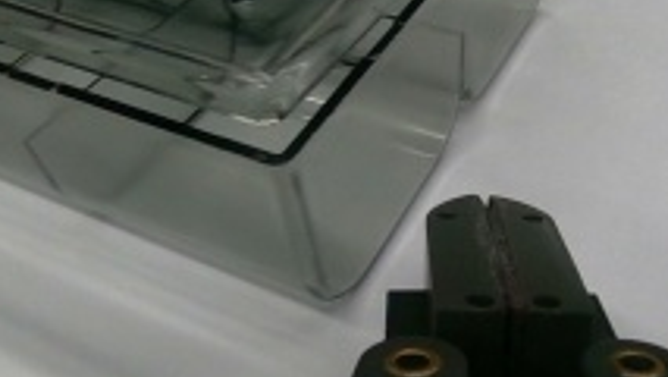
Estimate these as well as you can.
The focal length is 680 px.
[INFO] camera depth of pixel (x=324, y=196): 103 mm.
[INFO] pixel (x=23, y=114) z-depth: 123 mm.
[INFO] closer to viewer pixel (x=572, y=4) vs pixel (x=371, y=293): Pixel (x=371, y=293).
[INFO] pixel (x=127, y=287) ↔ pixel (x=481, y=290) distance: 86 mm.
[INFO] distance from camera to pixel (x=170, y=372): 125 mm.
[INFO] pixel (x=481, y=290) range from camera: 74 mm.
